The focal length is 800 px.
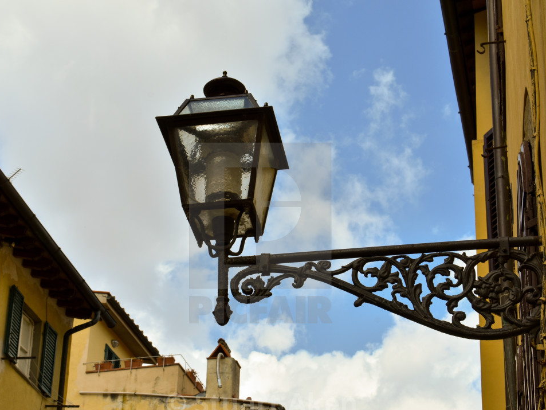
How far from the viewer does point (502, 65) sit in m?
7.86

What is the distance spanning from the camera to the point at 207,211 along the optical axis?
143 inches

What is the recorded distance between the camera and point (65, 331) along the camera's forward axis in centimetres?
1378

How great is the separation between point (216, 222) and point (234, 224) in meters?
0.08

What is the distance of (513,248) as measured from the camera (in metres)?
3.30

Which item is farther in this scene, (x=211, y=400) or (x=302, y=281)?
(x=211, y=400)

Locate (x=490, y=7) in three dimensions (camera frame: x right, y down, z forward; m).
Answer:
(2.43, -2.20, 8.95)

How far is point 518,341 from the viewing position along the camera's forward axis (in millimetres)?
6740

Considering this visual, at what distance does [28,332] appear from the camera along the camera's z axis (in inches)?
486

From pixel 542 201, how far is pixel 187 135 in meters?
1.67

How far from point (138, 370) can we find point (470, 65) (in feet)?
38.3

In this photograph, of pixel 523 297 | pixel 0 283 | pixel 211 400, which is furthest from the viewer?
pixel 211 400

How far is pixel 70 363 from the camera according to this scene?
2048cm

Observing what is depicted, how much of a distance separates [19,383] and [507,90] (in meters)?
7.99

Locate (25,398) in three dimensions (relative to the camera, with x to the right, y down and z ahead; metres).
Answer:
(-3.63, 2.84, 11.63)

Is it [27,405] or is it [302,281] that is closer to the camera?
[302,281]

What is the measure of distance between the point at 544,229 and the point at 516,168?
335cm

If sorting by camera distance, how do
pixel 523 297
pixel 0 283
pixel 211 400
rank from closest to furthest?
pixel 523 297, pixel 0 283, pixel 211 400

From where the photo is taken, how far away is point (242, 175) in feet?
12.0

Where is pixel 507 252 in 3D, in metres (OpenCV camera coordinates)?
(0.95, 0.19, 3.26)

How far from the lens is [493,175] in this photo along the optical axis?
10821mm

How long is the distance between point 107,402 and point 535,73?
17501 millimetres

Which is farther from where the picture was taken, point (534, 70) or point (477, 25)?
point (477, 25)
